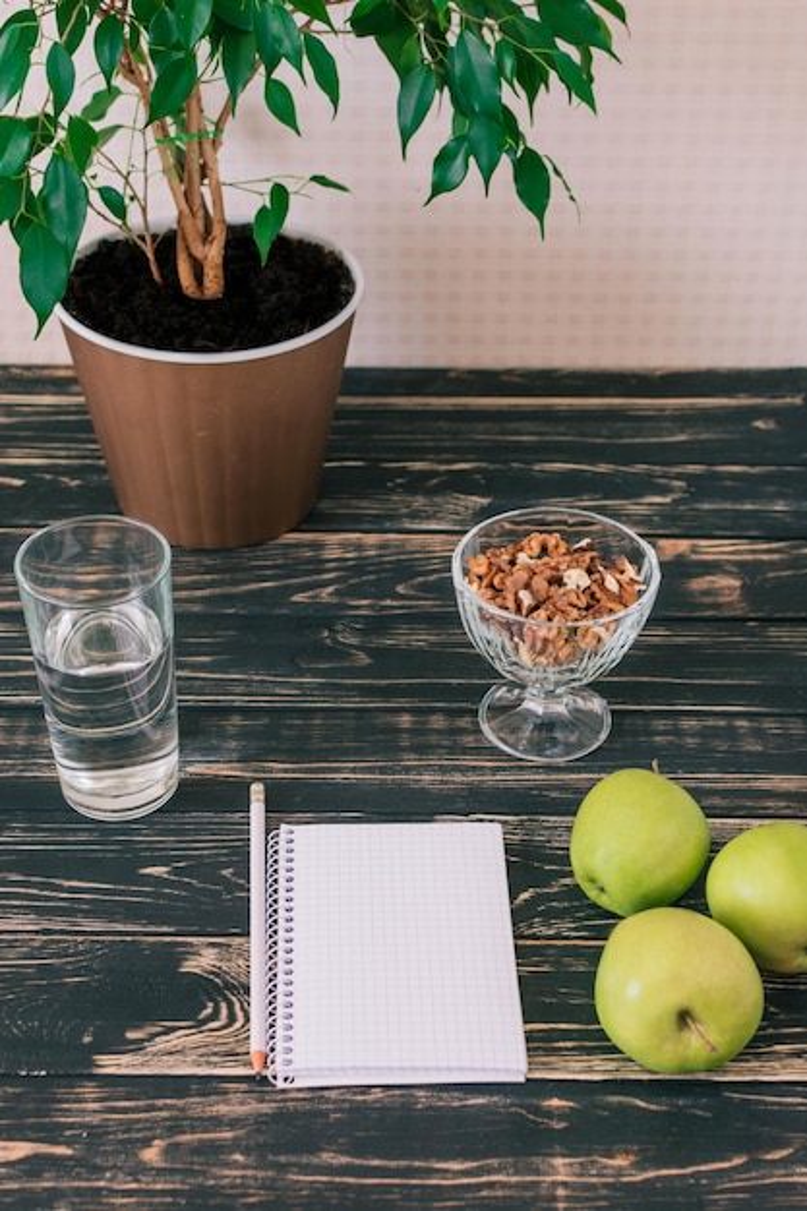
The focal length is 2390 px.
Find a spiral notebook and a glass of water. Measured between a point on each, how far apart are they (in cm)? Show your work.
Spiral notebook: at (389, 956), depth ~ 114.5 cm
Glass of water: at (103, 660), depth ~ 118.2 cm
Difference in the image plane ~ 20.0 cm
Depth difference = 118.2 - 114.5 = 3.7 cm
Straight-line distance = sqrt(difference in the image plane**2 + depth difference**2) = sqrt(20.0**2 + 3.7**2) = 20.3 cm
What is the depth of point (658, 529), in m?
1.441
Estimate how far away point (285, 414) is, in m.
1.370
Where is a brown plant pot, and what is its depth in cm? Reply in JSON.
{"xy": [213, 430], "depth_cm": 135.9}
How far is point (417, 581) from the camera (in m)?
1.392
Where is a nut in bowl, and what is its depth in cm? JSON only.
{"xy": [552, 621], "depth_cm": 121.4}
